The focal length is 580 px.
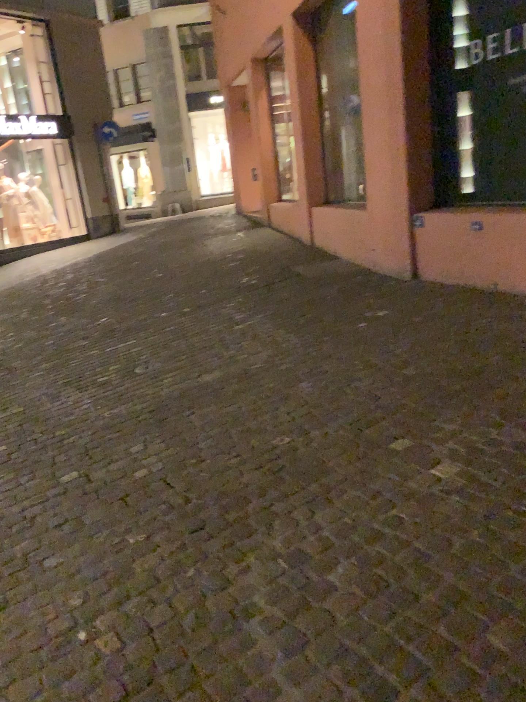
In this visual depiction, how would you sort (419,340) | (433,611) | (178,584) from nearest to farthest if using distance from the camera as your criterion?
1. (433,611)
2. (178,584)
3. (419,340)

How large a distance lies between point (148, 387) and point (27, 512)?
1.56 m

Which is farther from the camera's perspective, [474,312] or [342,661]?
[474,312]

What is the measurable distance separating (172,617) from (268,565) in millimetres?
379

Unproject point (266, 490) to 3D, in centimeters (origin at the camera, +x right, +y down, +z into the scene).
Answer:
(2, 66, 261)

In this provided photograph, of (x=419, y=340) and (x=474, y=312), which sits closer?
(x=419, y=340)

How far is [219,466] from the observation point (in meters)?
2.91

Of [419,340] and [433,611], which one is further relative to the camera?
[419,340]

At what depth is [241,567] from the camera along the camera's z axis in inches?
83.5

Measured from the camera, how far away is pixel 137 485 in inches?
113

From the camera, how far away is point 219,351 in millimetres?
4770

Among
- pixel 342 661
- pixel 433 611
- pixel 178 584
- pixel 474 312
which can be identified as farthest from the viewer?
pixel 474 312

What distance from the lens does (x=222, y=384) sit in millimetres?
4027

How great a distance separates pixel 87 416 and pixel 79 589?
1872 millimetres

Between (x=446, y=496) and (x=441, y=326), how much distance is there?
223 cm

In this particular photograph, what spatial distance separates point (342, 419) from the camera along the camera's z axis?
3156 mm

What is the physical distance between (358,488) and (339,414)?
0.78 meters

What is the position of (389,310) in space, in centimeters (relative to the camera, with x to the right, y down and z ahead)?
(109, -29, 496)

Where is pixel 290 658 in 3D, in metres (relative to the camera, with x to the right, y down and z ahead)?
(0.08, 0.91, 1.67)

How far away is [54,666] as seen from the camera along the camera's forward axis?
6.01ft

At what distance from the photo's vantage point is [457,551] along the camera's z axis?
1.97m

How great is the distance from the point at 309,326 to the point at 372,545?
9.80 ft

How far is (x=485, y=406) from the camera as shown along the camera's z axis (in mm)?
2969
